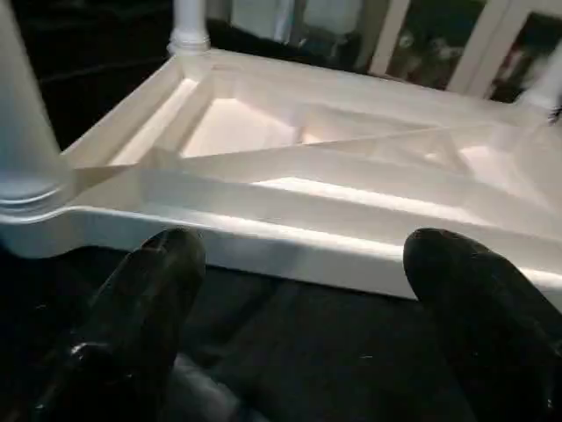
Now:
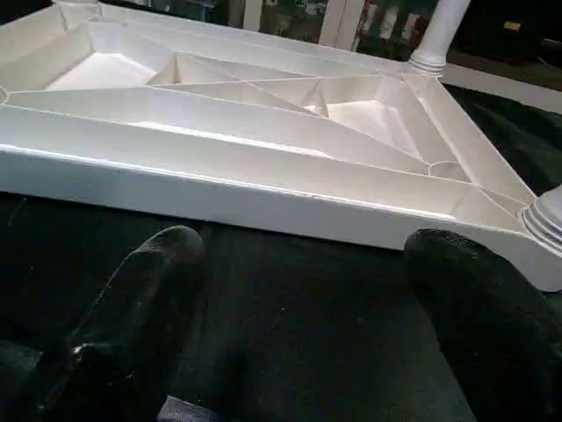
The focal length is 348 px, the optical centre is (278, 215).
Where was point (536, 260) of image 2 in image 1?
out of view
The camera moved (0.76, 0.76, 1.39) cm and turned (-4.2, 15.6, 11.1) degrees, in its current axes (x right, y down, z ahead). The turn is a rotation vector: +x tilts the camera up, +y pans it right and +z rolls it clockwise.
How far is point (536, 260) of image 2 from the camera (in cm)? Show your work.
In image 1: out of view, so can't triangulate
Depth by eye ~ 20.9 cm
